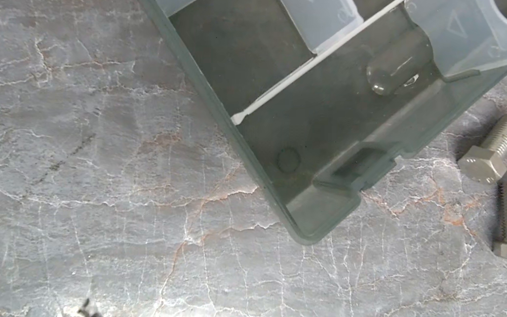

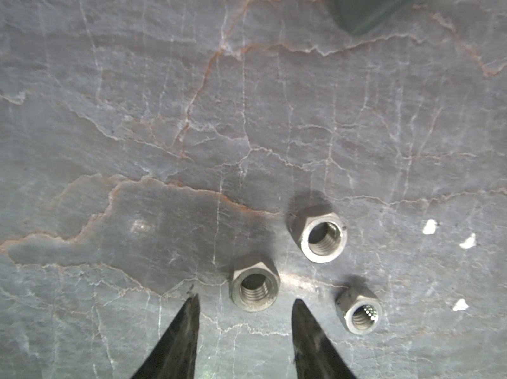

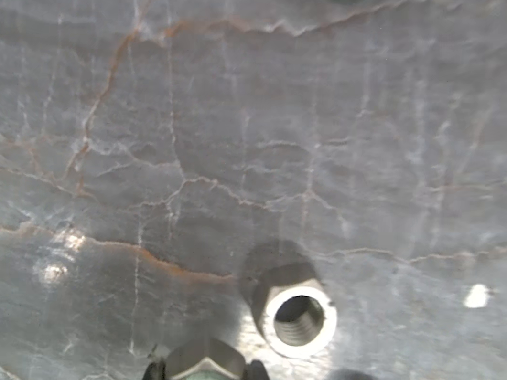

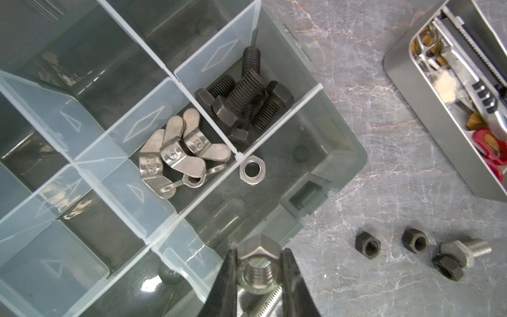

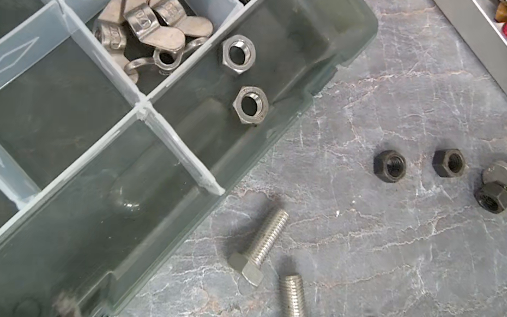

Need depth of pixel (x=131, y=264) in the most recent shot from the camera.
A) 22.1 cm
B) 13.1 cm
A) 22.1 cm
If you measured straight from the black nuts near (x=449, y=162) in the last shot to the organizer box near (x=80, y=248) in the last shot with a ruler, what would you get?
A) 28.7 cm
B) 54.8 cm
A) 28.7 cm
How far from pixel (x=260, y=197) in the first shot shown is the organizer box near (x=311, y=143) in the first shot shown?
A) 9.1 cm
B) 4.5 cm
B) 4.5 cm
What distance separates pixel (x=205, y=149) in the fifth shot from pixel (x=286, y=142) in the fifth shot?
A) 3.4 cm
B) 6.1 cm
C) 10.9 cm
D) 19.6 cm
B) 6.1 cm
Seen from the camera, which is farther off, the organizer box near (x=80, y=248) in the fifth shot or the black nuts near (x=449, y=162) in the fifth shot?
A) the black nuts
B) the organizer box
A) the black nuts
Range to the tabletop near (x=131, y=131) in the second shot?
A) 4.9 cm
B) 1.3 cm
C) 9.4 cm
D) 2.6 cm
C) 9.4 cm
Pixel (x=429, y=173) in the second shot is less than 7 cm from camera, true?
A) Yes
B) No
B) No
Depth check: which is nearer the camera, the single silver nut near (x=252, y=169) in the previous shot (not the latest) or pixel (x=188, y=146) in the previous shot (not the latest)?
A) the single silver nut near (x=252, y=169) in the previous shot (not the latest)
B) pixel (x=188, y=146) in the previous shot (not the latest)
B) pixel (x=188, y=146) in the previous shot (not the latest)
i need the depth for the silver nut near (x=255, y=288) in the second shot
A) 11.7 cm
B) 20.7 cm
A) 11.7 cm
